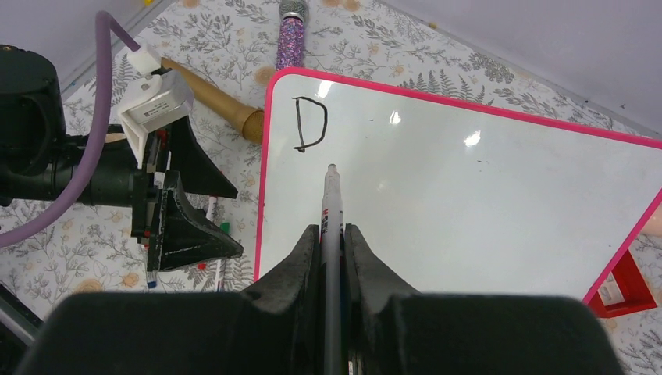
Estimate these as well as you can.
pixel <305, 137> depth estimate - 0.326 m
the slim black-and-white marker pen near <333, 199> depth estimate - 0.151 m
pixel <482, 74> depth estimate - 0.555 m
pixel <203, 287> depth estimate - 0.444 m
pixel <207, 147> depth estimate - 0.512 m
